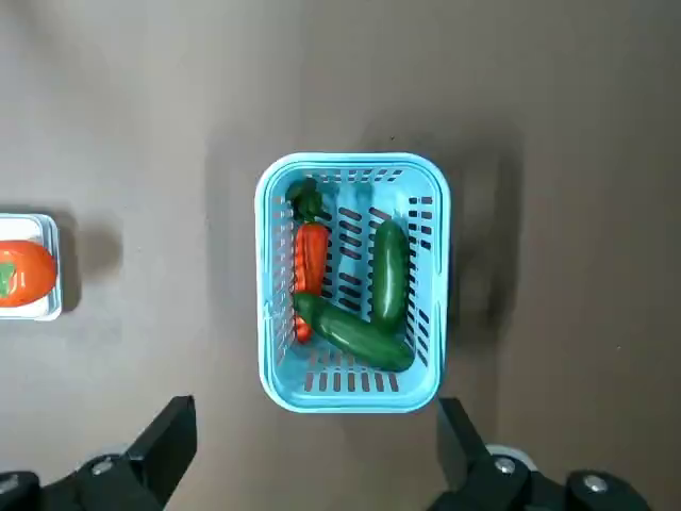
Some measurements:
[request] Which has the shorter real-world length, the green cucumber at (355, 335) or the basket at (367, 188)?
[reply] green cucumber
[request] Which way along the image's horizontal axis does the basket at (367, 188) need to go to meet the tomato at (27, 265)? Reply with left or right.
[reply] left
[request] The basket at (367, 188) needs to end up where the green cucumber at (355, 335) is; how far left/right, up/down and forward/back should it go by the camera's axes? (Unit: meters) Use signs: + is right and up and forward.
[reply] -0.018, -0.190, -0.056
